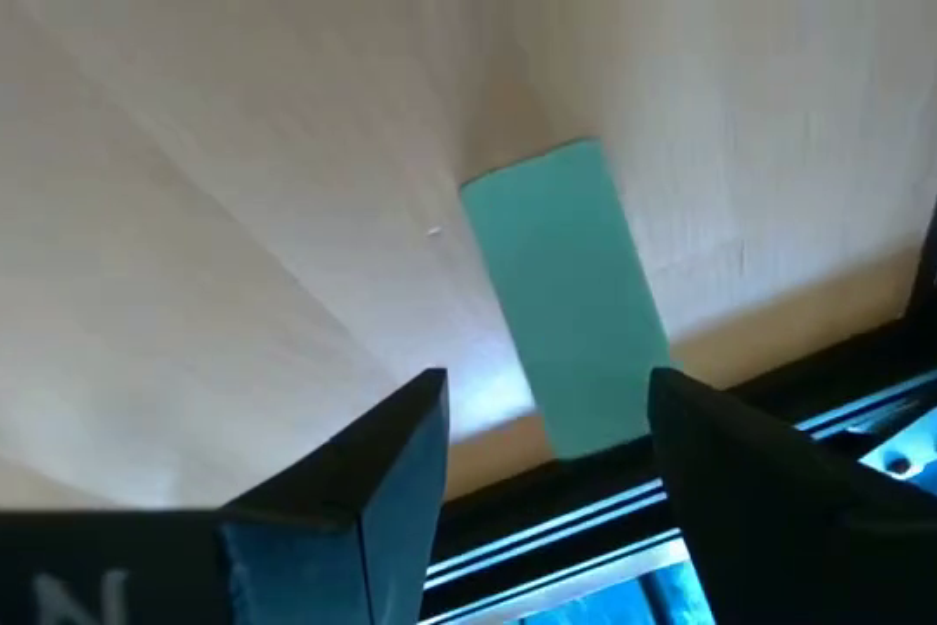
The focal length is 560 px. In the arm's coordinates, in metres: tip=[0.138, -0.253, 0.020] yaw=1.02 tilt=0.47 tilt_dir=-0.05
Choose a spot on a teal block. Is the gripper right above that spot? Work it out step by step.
Teal block: at (568, 355)
Where the gripper would land: (536, 396)
Offset right in the picture ≈ 0.007 m
Offset up in the picture ≈ 0.006 m
Picture right, in the arm's axes = (cos(yaw), sin(yaw)) = (cos(1.02), sin(1.02)) = (0.523, 0.852)
Picture up, in the arm's axes = (-sin(yaw), cos(yaw)) = (-0.852, 0.523)
Move = offset right × picture right + offset up × picture up = 0.007 × (0.523, 0.852) + 0.006 × (-0.852, 0.523) = (-0.001, 0.009) m
Target = tip + move = (0.138, -0.253) + (-0.001, 0.009) = (0.137, -0.244) m
Length of the move = √((-0.001)² + 0.009²) = 0.009 m
Lined up (within 0.02 m)? 0.009 < 0.02, so yes
